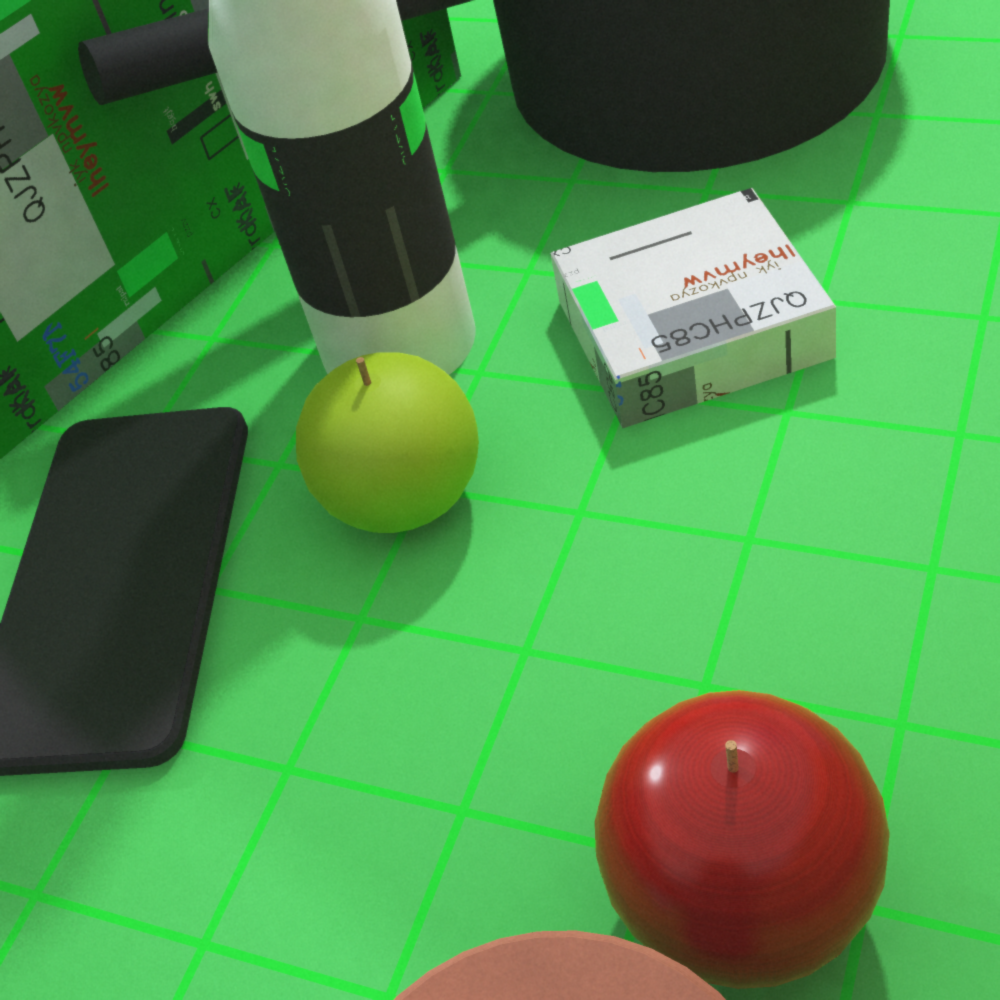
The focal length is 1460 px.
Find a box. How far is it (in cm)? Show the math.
Location: (693, 306)
Edges: (580, 342), (807, 267)
Size in the image = √((807 − 580)² + (342 − 267)²) = 239 px
True size ≈ 8.3 cm
Distance from the camera = focal length × true size ÷ size in the image = 1460 × 8.3 ÷ 239 = 50.7 cm
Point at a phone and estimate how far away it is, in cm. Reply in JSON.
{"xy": [117, 592], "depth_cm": 48.6}
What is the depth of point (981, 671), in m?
0.421
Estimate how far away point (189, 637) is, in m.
0.468
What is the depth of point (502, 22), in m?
0.604
